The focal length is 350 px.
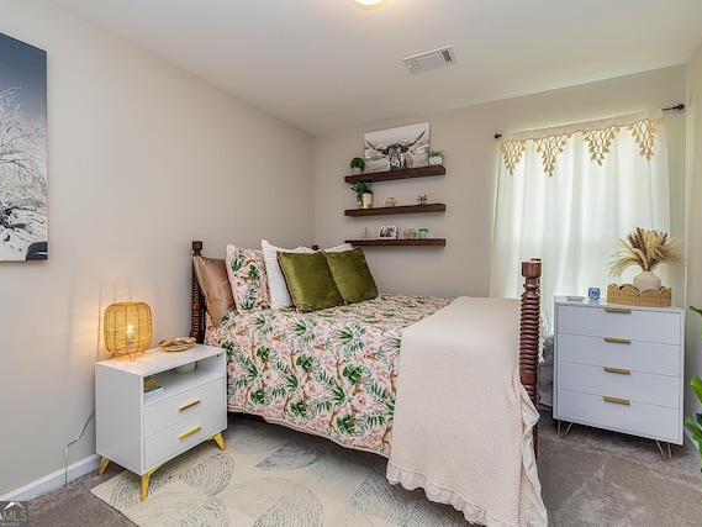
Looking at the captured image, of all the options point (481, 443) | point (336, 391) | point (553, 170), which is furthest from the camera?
point (553, 170)

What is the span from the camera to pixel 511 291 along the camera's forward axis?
3.00m

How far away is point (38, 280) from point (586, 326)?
3.14 metres

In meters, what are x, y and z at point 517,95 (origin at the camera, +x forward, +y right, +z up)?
(2.95, 1.38, 1.39)

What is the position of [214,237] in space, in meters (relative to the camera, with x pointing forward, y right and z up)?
(2.68, -1.05, 0.20)

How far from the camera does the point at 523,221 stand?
292 cm

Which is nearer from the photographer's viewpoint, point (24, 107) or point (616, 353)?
point (24, 107)

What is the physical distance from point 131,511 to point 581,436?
264 cm

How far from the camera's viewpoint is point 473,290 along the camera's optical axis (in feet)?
10.4

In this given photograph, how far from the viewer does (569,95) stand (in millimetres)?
2798

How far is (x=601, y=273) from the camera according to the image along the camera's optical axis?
268 centimetres

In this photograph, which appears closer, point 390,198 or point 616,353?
point 616,353

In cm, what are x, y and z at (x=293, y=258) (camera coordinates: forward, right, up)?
(247, -41, 3)

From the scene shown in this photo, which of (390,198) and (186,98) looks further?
(390,198)

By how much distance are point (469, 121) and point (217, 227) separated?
2.34 m

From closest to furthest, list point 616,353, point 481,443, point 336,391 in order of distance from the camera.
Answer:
point 481,443
point 336,391
point 616,353

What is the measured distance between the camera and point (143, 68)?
2202 mm

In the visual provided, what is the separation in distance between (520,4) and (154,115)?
7.29 ft

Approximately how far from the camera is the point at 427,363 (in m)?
1.60

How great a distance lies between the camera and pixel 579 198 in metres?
2.75

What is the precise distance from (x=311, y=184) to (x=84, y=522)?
3.16m

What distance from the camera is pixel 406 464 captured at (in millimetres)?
1617

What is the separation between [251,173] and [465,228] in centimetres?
196
